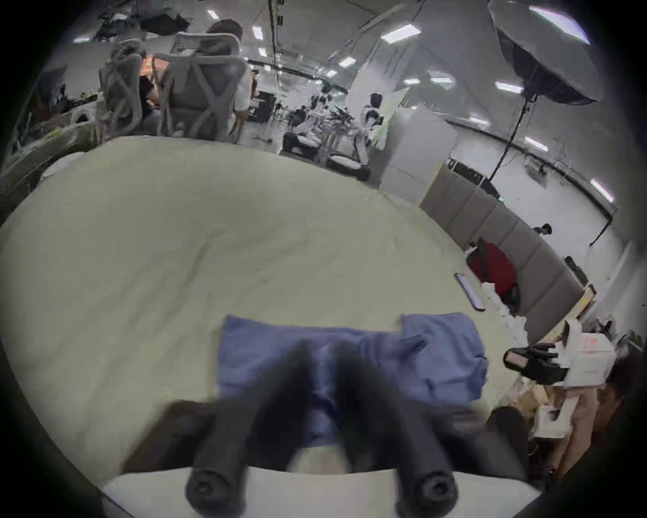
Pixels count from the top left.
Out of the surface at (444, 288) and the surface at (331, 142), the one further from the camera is the surface at (331, 142).
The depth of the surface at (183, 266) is eight inches.
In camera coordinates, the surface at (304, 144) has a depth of one hundred twenty-one inches.
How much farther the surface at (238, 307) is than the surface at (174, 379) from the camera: four inches.
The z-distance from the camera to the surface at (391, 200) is thirty-eight inches.
